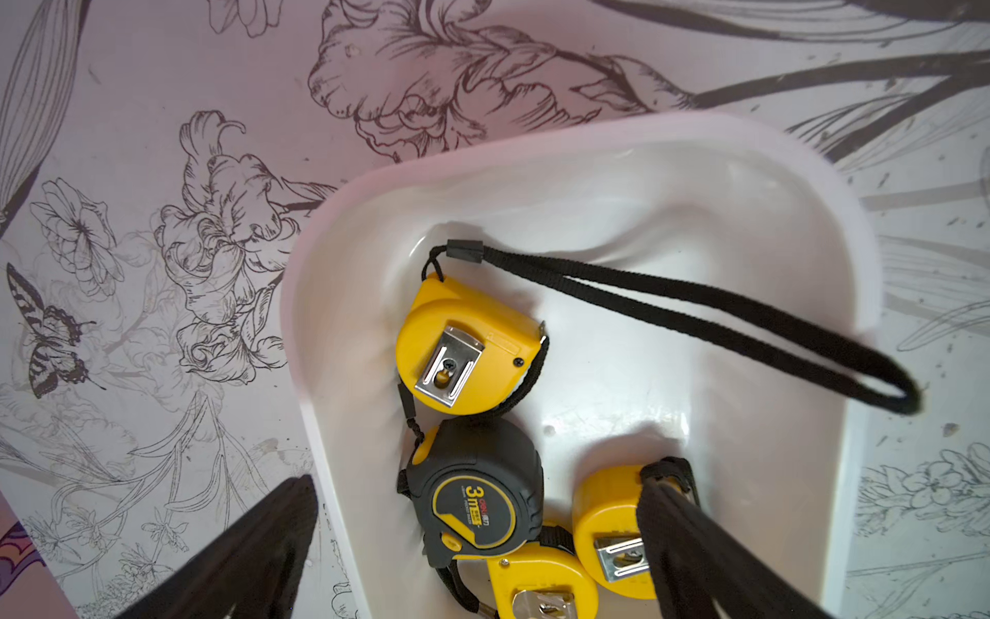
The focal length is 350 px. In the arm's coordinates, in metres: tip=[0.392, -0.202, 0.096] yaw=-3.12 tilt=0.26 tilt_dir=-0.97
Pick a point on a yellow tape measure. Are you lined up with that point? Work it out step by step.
Yellow tape measure: pixel (466, 349)
Spot straight below the gripper: (503, 394)
Gap right in the picture ≈ -0.015 m
Gap up in the picture ≈ 0.019 m
Picture right, in the arm's axes = (cos(yaw), sin(yaw)) = (cos(-3.12), sin(-3.12)) = (-1.000, -0.022)
Picture up, in the arm's axes = (-sin(yaw), cos(yaw)) = (0.022, -1.000)
Move = gap right × picture right + gap up × picture up = -0.015 × (-1.000, -0.022) + 0.019 × (0.022, -1.000) = (0.015, -0.019) m
Target = tip + move = (0.392, -0.202) + (0.015, -0.019) = (0.407, -0.221) m
Length of the move = √(0.015² + (-0.019)²) = 0.024 m
Lined up (within 0.02 m)? 0.024 ≥ 0.02, so no
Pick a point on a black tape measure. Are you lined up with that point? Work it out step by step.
Black tape measure: pixel (476, 498)
Spot straight below the gripper: (503, 394)
Gap right in the picture ≈ -0.011 m
Gap up in the picture ≈ -0.045 m
Picture right, in the arm's axes = (cos(yaw), sin(yaw)) = (cos(-3.12), sin(-3.12)) = (-1.000, -0.022)
Picture up, in the arm's axes = (-sin(yaw), cos(yaw)) = (0.022, -1.000)
Move = gap right × picture right + gap up × picture up = -0.011 × (-1.000, -0.022) + (-0.045) × (0.022, -1.000) = (0.010, 0.045) m
Target = tip + move = (0.392, -0.202) + (0.010, 0.045) = (0.402, -0.157) m
Length of the move = √(0.010² + 0.045²) = 0.046 m
Lined up (within 0.02 m)? 0.046 ≥ 0.02, so no
